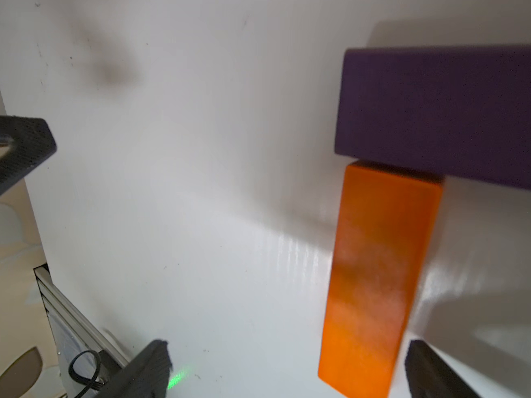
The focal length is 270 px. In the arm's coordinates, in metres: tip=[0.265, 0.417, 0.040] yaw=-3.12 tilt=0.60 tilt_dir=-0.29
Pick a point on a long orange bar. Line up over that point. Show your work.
Long orange bar: pixel (390, 202)
Where the gripper would land: (324, 310)
Gap right in the image ~ 0.025 m
Gap up in the image ~ 0.053 m
Image right, in the arm's axes = (cos(yaw), sin(yaw)) = (cos(-3.12), sin(-3.12)) = (-1.000, -0.022)
Image up, in the arm's axes = (-sin(yaw), cos(yaw)) = (0.022, -1.000)
Move = gap right * image right + gap up * image up = 0.025 * (-1.000, -0.022) + 0.053 * (0.022, -1.000) = (-0.024, -0.054) m
New position = tip + move = (0.265, 0.417) + (-0.024, -0.054) = (0.241, 0.363) m
Length of the move = sqrt((-0.024)**2 + (-0.054)**2) = 0.059 m
Lined up to begin with (within 0.02 m)? 0.059 >= 0.02, so no
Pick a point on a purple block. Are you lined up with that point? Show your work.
Purple block: pixel (497, 114)
Where the gripper would land: (324, 310)
Gap right in the image ~ 0.047 m
Gap up in the image ~ 0.076 m
Image right, in the arm's axes = (cos(yaw), sin(yaw)) = (cos(-3.12), sin(-3.12)) = (-1.000, -0.022)
Image up, in the arm's axes = (-sin(yaw), cos(yaw)) = (0.022, -1.000)
Move = gap right * image right + gap up * image up = 0.047 * (-1.000, -0.022) + 0.076 * (0.022, -1.000) = (-0.045, -0.077) m
New position = tip + move = (0.265, 0.417) + (-0.045, -0.077) = (0.220, 0.340) m
Length of the move = sqrt((-0.045)**2 + (-0.077)**2) = 0.089 m
Lined up (within 0.02 m)? 0.089 >= 0.02, so no
